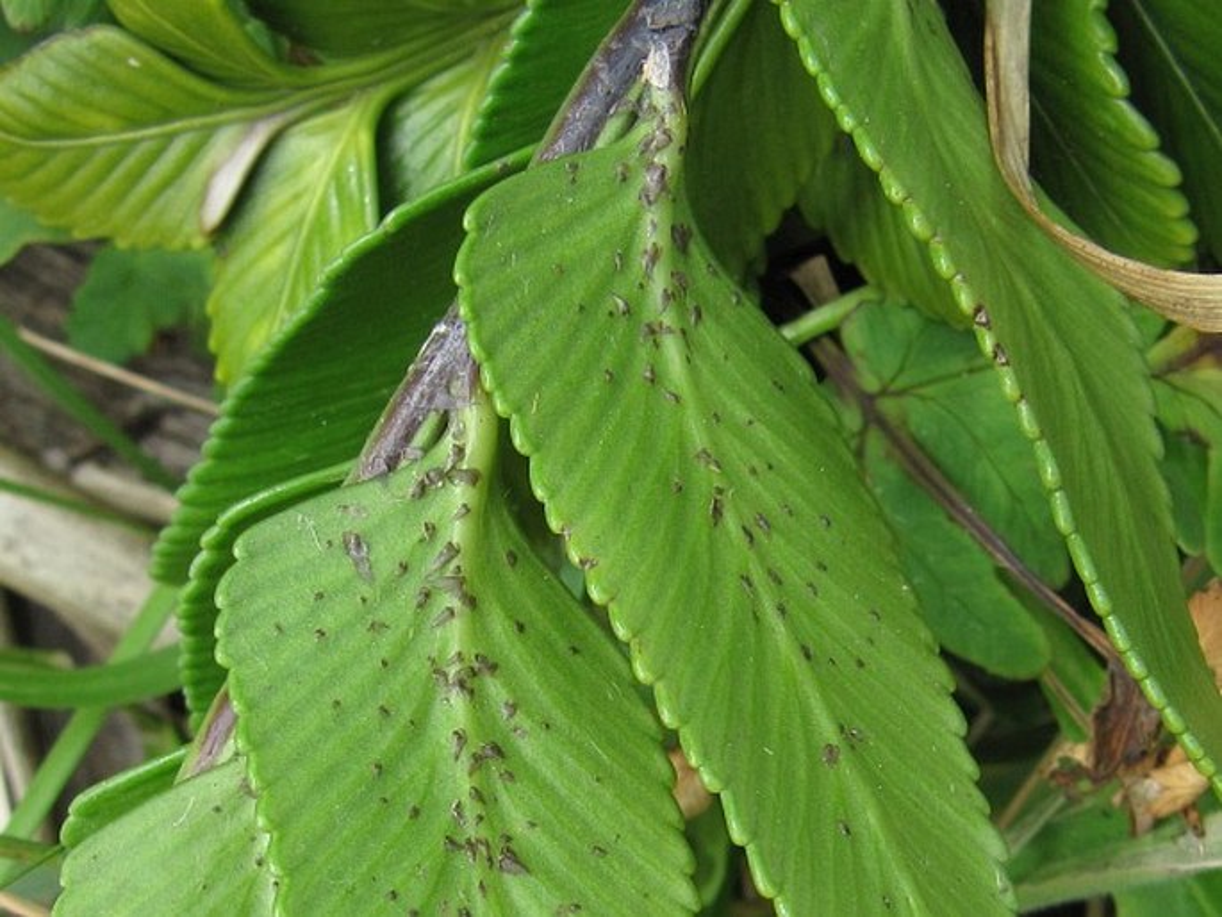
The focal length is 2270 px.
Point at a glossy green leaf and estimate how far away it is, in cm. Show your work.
Location: (441, 707)
Edges: (298, 507), (587, 910)
Apparent size = √((587 − 298)² + (910 − 507)²) = 496 px
True size ≈ 3.0 cm
Distance from the camera = focal length × true size ÷ apparent size = 2270 × 3.0 ÷ 496 = 13.7 cm
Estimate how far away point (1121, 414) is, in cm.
14.7
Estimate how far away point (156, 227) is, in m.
0.194
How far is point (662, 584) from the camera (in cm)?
13.3
